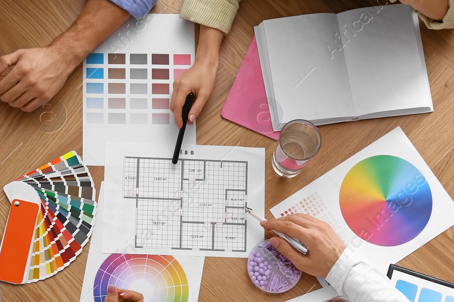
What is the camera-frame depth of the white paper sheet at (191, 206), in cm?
125.8
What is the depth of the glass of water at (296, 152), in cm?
125.9
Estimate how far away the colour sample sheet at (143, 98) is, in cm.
130.1
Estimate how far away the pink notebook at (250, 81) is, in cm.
129.4
